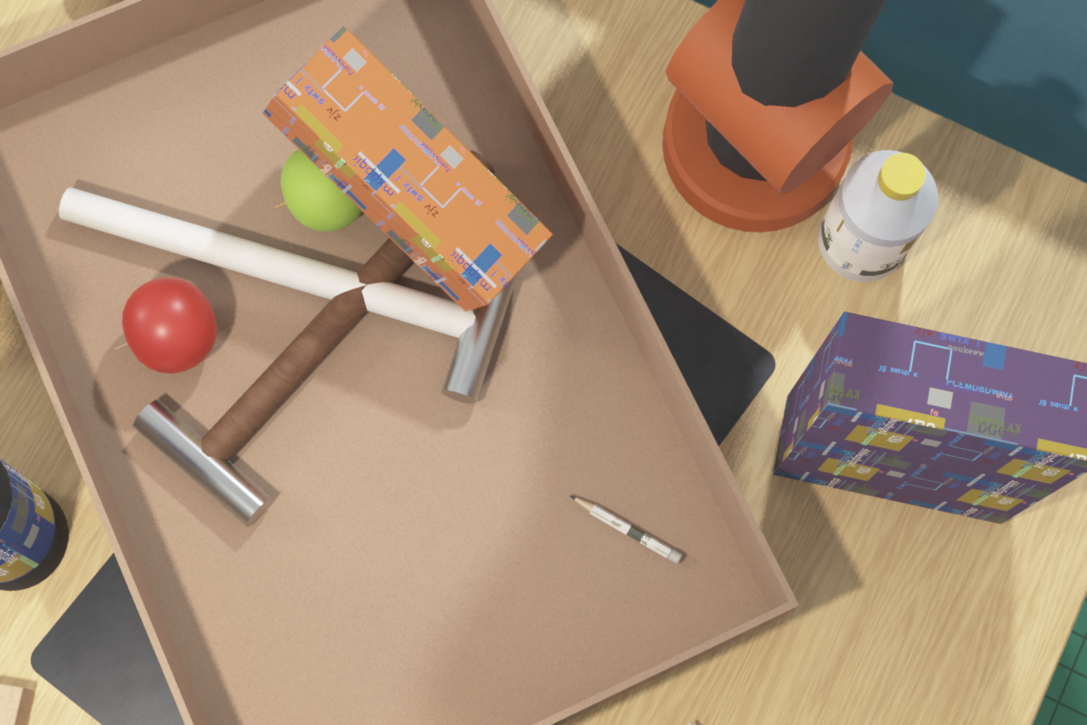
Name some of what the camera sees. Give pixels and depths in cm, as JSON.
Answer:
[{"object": "bottle", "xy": [877, 216], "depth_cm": 119.8}]

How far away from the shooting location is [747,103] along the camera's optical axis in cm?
116.8

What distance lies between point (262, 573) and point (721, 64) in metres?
0.478

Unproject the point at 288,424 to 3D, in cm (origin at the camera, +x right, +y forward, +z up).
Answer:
(-18.5, 125.6, -4.5)

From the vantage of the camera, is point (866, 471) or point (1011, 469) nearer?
point (1011, 469)

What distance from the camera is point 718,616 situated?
1228 mm

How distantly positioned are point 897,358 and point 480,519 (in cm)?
34.0

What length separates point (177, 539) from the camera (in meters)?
1.232

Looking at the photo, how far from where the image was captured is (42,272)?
1.281 meters

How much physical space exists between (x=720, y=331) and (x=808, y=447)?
156 millimetres

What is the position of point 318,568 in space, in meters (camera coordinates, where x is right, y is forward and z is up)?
(-0.160, 1.229, -0.146)

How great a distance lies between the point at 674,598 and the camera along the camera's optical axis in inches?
48.45

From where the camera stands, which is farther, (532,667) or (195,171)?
(195,171)

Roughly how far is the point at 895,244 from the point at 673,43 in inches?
10.07

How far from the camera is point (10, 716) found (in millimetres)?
1168

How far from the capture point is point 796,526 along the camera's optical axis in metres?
1.249

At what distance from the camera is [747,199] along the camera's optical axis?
4.189 feet
